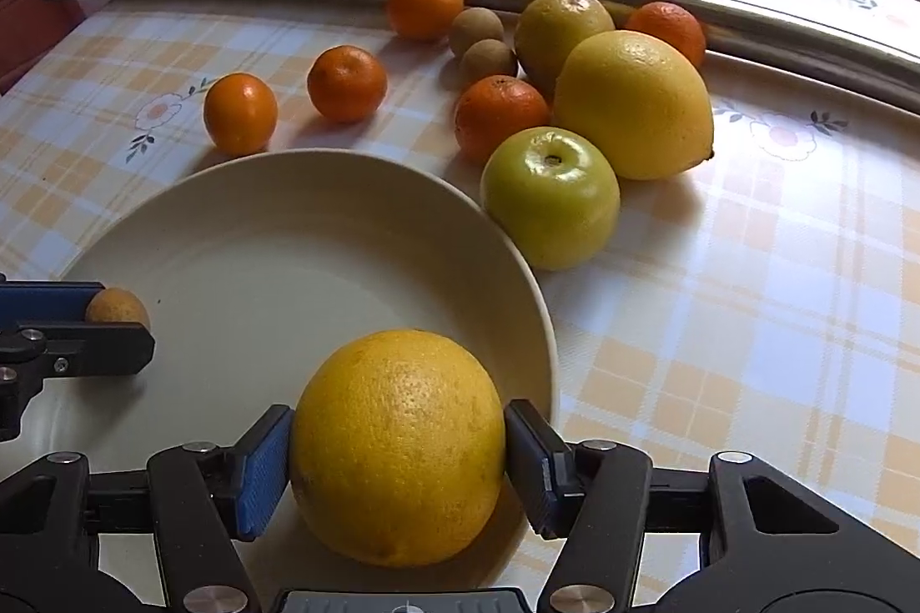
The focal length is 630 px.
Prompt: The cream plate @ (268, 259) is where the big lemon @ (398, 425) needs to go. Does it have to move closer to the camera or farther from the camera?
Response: farther

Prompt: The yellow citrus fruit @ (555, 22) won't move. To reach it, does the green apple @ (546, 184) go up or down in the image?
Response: up

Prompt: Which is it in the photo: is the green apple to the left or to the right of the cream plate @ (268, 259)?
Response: right

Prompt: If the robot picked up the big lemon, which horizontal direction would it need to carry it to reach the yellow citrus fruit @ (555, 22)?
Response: right

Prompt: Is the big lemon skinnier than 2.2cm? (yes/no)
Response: no

